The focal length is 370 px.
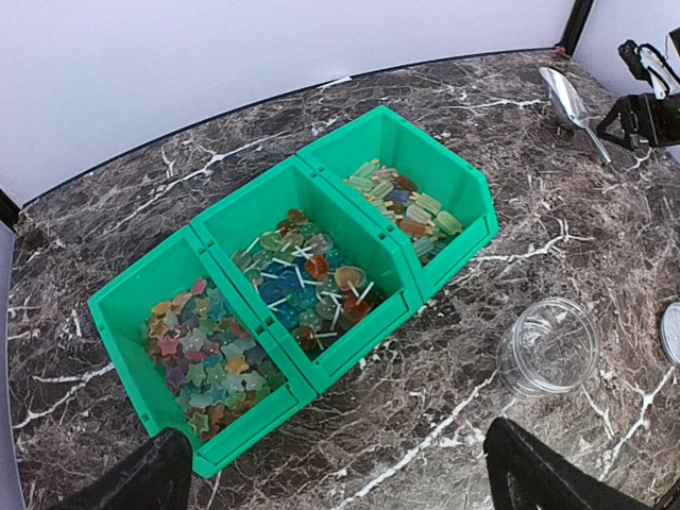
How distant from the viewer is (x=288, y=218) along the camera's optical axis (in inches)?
15.15

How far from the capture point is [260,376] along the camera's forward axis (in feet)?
1.004

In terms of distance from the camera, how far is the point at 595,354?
299 mm

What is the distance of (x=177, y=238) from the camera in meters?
0.304

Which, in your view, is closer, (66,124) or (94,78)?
(94,78)

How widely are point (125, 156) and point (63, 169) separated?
127 mm

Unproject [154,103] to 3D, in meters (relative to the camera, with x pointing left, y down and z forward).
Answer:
(0.262, -0.226, 0.465)

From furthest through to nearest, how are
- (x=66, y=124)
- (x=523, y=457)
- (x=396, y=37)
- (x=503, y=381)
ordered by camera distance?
1. (x=396, y=37)
2. (x=66, y=124)
3. (x=503, y=381)
4. (x=523, y=457)

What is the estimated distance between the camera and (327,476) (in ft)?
0.894

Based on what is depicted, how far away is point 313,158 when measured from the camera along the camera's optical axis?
33.8 centimetres

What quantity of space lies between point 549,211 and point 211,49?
0.498 m

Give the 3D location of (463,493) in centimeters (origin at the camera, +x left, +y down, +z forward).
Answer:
(-11.5, 20.5, 25.6)

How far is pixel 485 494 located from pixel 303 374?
19.7 centimetres

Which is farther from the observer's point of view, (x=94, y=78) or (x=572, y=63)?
(x=572, y=63)

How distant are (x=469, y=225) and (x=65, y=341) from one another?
46.1cm

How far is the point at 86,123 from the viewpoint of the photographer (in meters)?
0.434

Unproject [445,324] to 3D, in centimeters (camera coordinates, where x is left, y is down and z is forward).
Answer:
(-11.0, 6.5, 33.6)

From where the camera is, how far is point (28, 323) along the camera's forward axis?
0.349 metres

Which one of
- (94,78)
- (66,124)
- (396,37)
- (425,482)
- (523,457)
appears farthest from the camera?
(396,37)

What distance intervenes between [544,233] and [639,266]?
0.150 m

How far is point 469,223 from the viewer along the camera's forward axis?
0.367 m

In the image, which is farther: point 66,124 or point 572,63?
point 572,63

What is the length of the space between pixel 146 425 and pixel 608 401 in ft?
1.397
